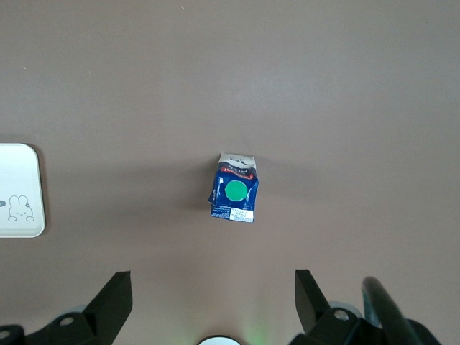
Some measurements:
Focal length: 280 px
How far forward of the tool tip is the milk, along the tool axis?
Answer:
27.1cm
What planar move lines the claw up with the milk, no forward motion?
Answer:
right: 1.7cm and up: 0.5cm
